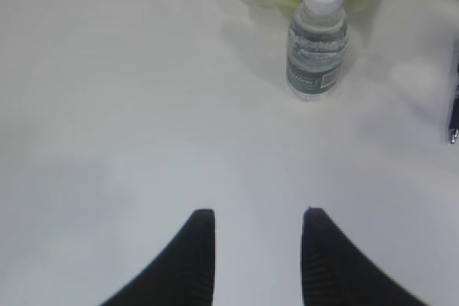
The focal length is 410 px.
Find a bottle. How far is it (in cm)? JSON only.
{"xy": [318, 35], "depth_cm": 36.8}
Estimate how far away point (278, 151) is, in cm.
47.3
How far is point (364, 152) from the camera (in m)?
0.464
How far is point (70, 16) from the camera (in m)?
0.561
